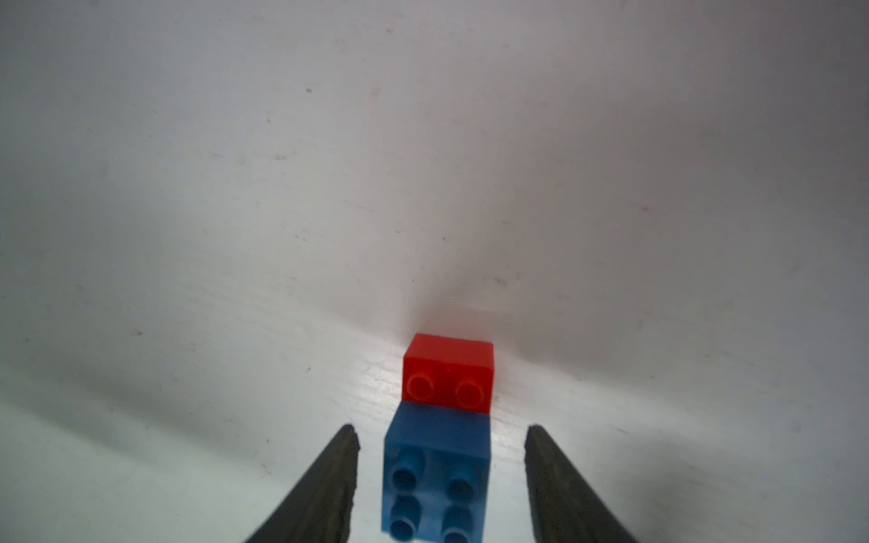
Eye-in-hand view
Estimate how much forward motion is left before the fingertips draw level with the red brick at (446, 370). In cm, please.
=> 1.4 cm.
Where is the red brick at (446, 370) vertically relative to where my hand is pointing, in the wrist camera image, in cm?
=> Up 1.5 cm.
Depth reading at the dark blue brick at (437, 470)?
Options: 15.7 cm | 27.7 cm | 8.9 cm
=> 8.9 cm
